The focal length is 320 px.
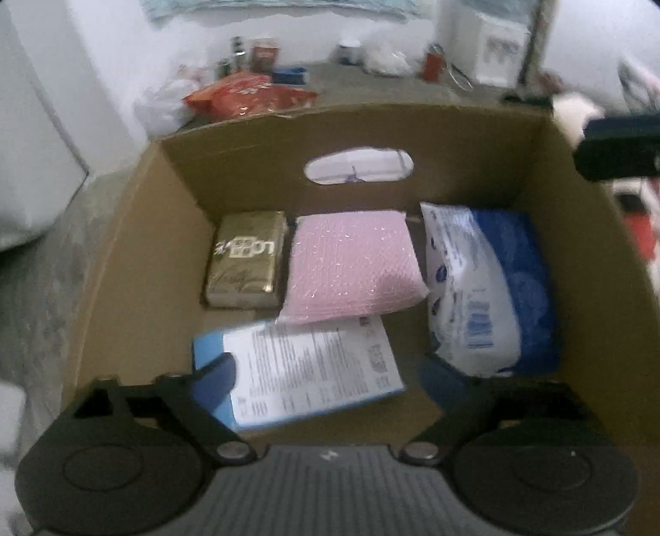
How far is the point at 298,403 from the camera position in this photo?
0.586 ft

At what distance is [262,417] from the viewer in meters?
0.175

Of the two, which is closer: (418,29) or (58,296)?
(58,296)

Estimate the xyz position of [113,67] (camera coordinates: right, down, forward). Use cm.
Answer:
(-77.2, -74.1, 78.8)

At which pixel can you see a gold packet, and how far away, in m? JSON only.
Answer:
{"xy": [244, 263], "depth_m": 0.231}

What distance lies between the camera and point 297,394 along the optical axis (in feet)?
0.597

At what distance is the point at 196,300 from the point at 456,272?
18.1 cm

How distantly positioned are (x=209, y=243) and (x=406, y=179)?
165 millimetres

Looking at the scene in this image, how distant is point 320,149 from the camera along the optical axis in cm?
21.3

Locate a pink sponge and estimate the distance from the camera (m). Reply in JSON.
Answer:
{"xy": [351, 267], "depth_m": 0.210}

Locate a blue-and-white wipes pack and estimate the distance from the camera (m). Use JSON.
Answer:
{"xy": [475, 291], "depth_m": 0.184}

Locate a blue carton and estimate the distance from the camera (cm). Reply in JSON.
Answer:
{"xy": [300, 372], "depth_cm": 18.9}

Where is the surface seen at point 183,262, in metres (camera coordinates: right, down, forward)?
(-0.104, -0.005, 0.212)

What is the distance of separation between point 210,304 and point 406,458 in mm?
200

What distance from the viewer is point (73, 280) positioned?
2.412ft

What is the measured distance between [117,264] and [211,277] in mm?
87

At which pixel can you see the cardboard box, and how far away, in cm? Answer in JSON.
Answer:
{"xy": [125, 265], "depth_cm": 15.2}

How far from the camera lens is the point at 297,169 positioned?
0.739 feet

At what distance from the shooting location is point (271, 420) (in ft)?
0.572

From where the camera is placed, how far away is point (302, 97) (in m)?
1.058

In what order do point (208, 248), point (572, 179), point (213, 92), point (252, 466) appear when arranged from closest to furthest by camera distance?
point (252, 466)
point (572, 179)
point (208, 248)
point (213, 92)

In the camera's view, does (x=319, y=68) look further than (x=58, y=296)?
Yes
